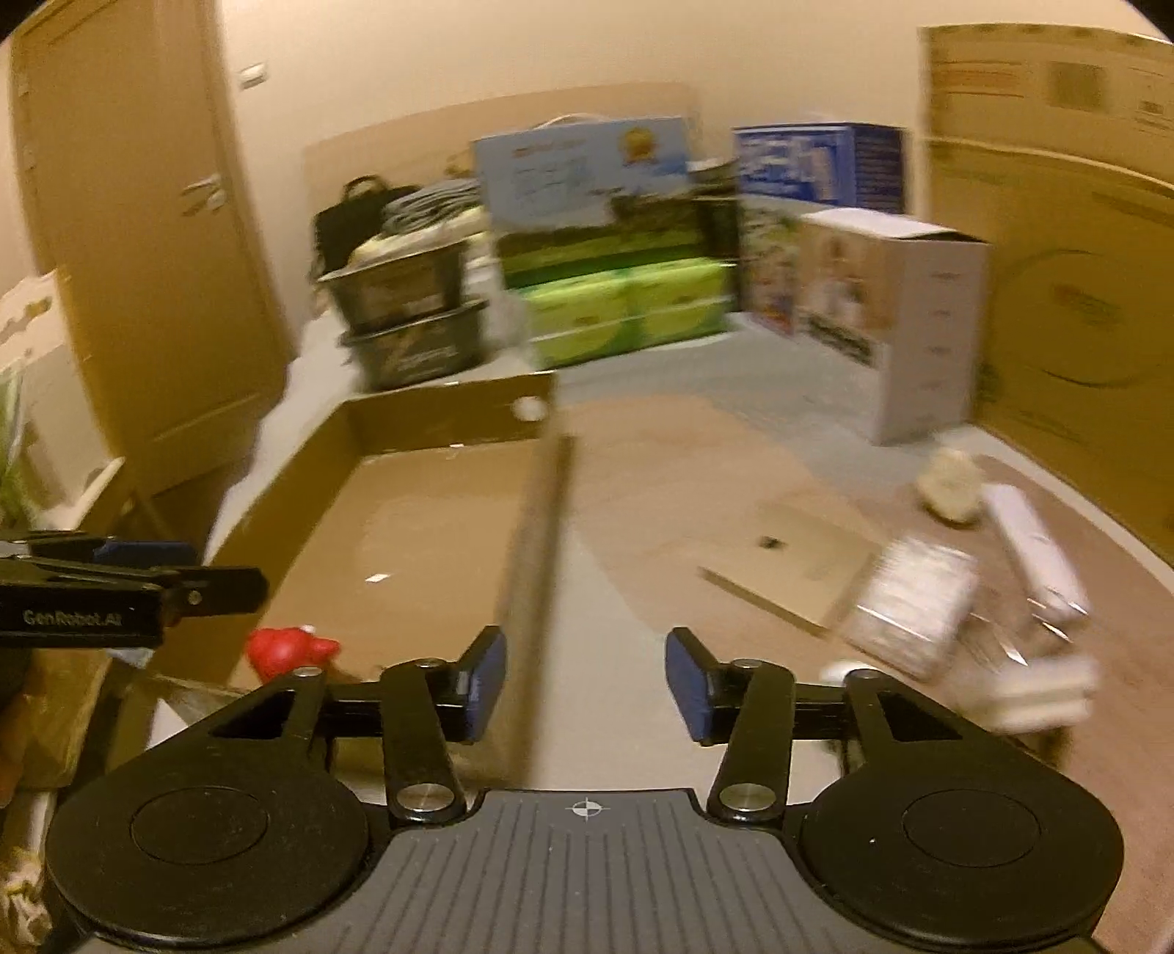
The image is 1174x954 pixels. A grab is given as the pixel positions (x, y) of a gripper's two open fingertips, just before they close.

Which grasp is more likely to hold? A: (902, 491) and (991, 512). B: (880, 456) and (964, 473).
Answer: A

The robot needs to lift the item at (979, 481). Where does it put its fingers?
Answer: [[900, 484], [994, 511]]

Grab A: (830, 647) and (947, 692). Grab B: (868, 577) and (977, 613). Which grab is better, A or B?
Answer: B

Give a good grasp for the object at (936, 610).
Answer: [[859, 585], [972, 638]]

